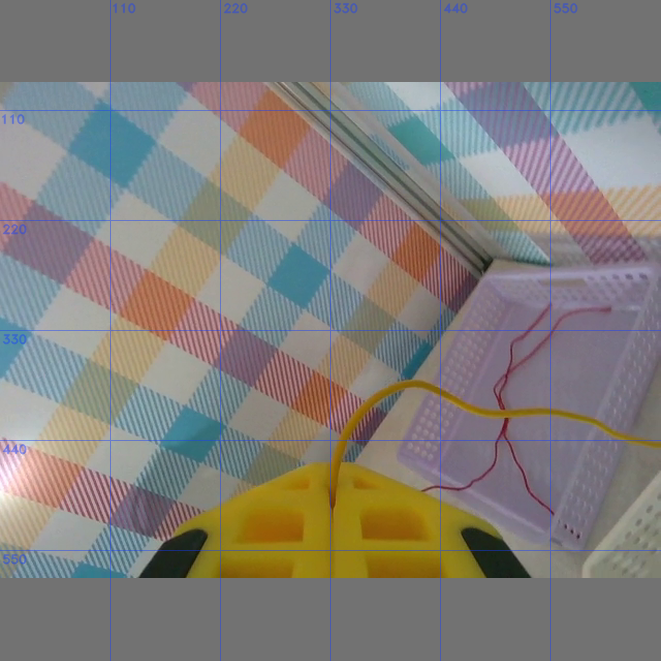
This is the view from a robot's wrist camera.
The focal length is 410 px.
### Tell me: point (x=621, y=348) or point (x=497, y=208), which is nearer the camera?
Point (x=621, y=348)

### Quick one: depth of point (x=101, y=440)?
About 69.2 cm

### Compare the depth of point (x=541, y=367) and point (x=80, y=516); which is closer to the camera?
Point (x=541, y=367)

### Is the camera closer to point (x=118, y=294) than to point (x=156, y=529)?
Yes

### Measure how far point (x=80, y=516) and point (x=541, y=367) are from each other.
About 80.8 cm

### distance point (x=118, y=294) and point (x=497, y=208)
About 61.8 cm

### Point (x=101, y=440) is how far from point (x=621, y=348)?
About 79.9 cm

